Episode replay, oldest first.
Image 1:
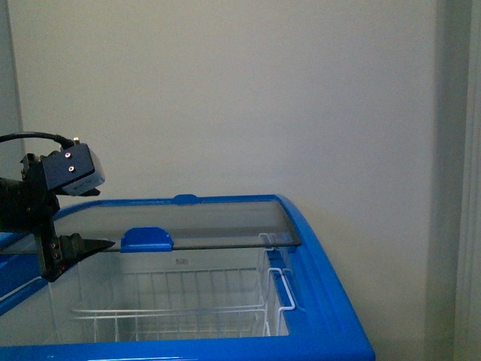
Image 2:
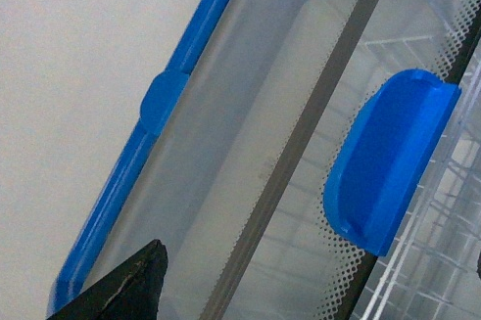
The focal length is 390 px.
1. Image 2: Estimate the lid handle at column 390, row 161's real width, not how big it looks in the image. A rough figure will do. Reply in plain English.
It's about 4 cm across.
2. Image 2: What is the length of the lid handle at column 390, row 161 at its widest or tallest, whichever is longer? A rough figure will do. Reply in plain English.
Best guess, 8 cm.
